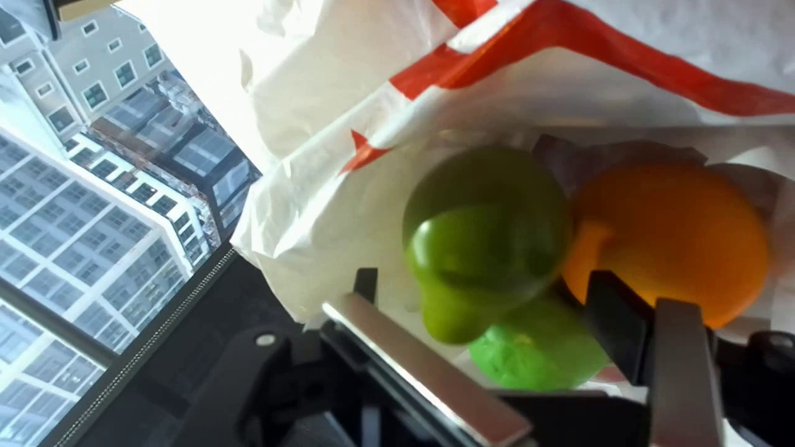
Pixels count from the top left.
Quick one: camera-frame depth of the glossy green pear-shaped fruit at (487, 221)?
approx. 15 cm

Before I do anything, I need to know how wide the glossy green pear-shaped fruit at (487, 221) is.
approx. 6 cm

